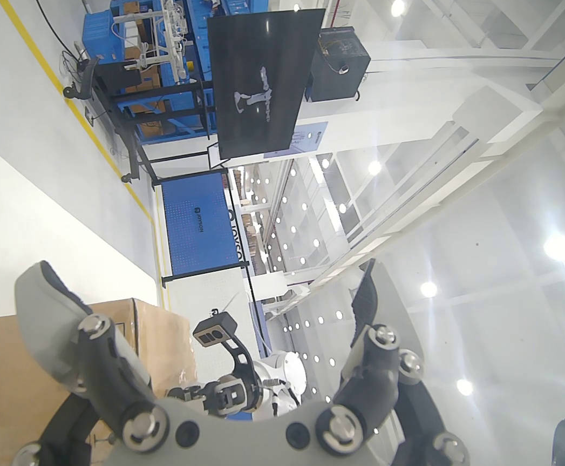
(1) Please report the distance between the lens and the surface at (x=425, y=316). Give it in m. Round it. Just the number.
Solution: 4.88
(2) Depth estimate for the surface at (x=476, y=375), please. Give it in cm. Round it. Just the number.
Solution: 416
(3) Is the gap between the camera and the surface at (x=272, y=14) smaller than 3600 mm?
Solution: Yes.
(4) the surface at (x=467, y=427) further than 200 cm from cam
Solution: Yes.
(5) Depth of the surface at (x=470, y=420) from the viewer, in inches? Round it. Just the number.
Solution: 162
